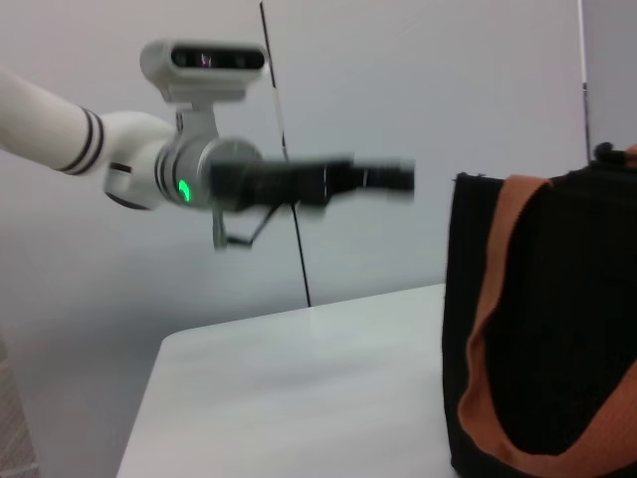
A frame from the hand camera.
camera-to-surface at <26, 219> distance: 0.77 m
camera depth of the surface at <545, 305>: 0.30 m
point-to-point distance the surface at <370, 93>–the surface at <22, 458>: 1.25 m
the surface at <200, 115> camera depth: 0.50 m
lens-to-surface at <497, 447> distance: 0.30 m
